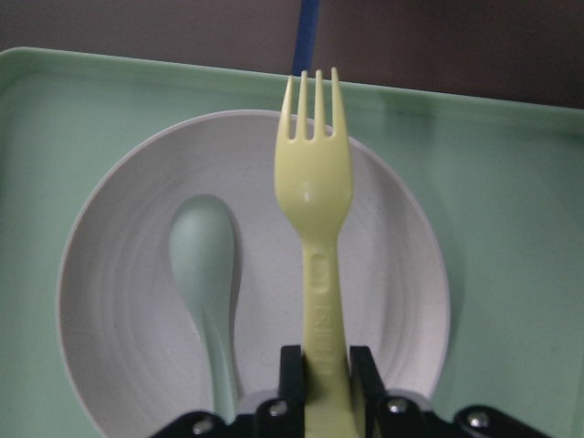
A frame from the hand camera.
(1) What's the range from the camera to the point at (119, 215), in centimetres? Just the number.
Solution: 22.5
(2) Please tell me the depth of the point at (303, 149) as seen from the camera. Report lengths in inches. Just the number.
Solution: 6.4
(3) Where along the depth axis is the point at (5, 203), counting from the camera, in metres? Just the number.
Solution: 0.250
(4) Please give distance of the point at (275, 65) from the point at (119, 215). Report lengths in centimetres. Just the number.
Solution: 11.8
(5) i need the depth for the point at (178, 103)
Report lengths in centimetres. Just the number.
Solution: 24.1
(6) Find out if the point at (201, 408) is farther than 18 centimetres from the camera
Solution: Yep.
